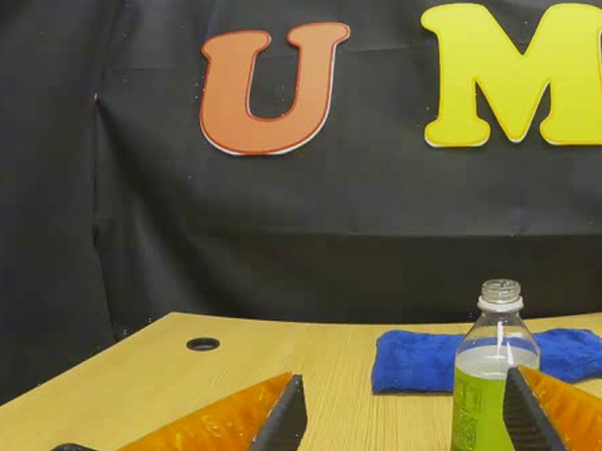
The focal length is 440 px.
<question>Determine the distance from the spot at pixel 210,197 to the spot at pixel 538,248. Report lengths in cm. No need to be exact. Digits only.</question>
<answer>56</answer>
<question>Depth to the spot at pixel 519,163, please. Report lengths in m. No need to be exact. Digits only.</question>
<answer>0.57</answer>
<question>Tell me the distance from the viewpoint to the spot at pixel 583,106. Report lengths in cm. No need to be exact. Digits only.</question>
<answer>53</answer>
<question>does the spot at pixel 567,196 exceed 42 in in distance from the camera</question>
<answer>no</answer>
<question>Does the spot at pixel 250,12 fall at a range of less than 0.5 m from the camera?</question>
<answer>no</answer>
